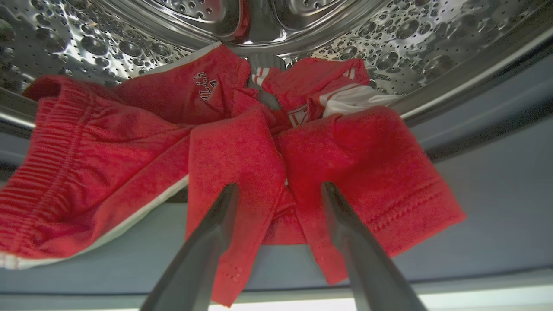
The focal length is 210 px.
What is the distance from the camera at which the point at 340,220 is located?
0.246 feet

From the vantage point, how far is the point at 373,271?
6.0 centimetres

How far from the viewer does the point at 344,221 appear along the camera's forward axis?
0.244 ft

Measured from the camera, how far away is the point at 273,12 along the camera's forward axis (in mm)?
270

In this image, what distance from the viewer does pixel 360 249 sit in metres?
0.066

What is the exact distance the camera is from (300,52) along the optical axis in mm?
295
